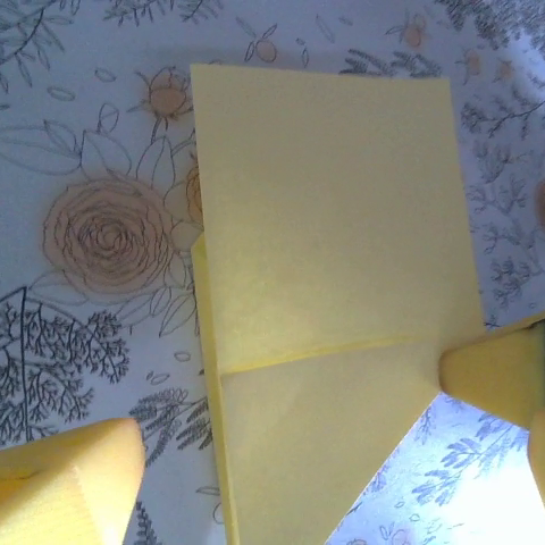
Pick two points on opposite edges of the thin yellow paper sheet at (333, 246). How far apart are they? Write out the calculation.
True span ≈ 15.5 cm
Opposite edges: (316, 74), (358, 493)
Span in pixels = √((358 - 316)² + (493 - 74)²) = 421 px
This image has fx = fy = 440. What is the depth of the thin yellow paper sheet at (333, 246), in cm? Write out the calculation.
Depth = focal length · true span / span in pixels = 440 · 15.5 / 421 = 16.2 cm
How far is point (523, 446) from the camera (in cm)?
25.2
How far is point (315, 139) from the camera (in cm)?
16.5
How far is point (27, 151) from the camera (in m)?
0.134
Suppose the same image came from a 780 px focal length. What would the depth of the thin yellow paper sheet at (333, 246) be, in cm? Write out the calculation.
Depth = focal length · true span / span in pixels = 780 · 15.5 / 421 = 28.7 cm
